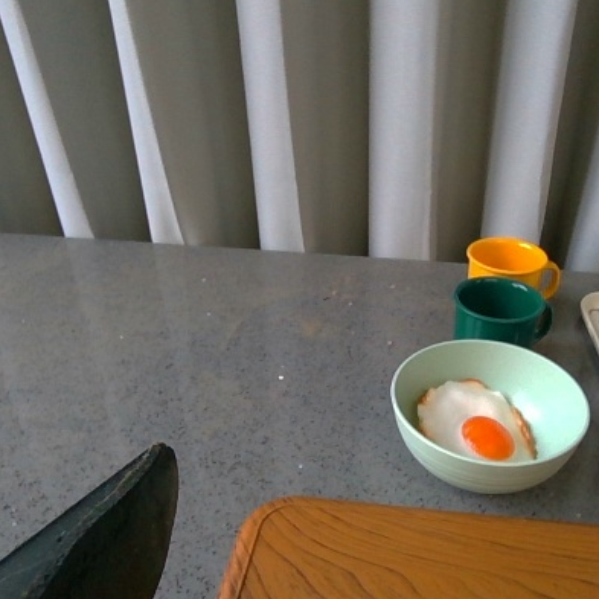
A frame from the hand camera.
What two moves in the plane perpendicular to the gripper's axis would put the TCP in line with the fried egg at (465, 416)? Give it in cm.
Right 6.3 cm / down 18.9 cm.
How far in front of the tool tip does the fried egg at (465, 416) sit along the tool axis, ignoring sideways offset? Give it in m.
Approx. 0.260 m.
